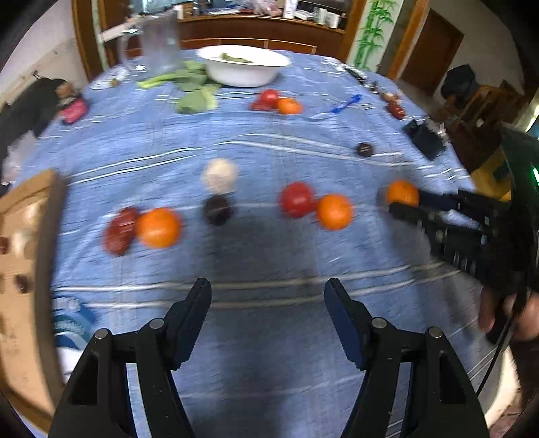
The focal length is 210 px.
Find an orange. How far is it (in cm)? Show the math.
Position in the image: (334, 210)
Edge pixels: (335, 193), (335, 230)
Span in pixels = 230 - 193 = 37 px
Actual span ≈ 3.1 cm
Distance from the camera = focal length · actual span / span in pixels = 210 · 3.1 / 37 = 17.6 cm
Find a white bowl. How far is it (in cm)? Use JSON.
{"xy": [259, 73], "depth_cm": 24.6}
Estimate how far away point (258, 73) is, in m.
0.246
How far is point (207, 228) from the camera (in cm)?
16.8
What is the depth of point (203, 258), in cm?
15.6
